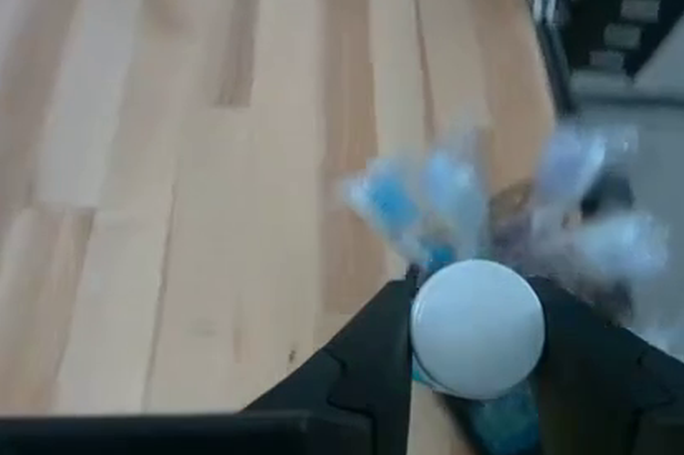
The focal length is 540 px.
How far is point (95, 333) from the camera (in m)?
0.296
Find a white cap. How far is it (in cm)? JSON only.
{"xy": [476, 308], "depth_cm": 9.0}
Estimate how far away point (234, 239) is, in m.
0.335
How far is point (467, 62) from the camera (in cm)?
43.5
